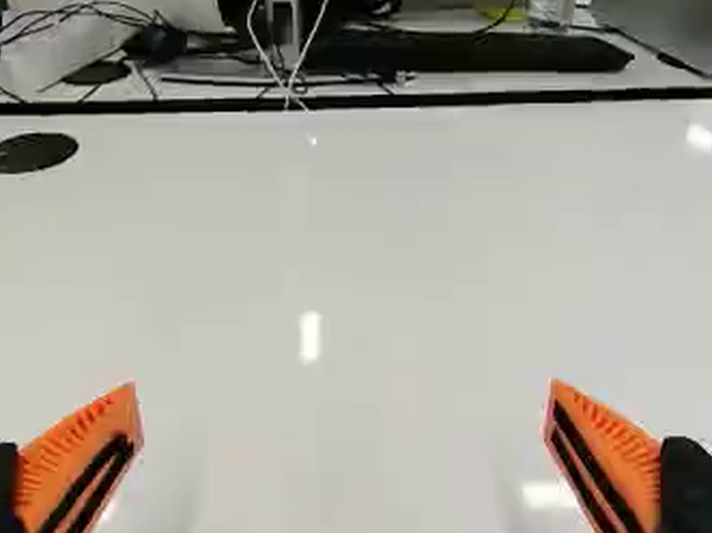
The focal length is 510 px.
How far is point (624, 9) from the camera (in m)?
0.796
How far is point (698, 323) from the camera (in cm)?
34.0
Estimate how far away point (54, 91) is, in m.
0.626
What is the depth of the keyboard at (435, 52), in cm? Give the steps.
True span ≈ 42.9 cm
Edge pixels: (308, 52), (627, 52)
Span in pixels = 627 − 308 = 319 px
Depth = focal length × true span ÷ span in pixels = 510 × 42.9 ÷ 319 = 68.6 cm
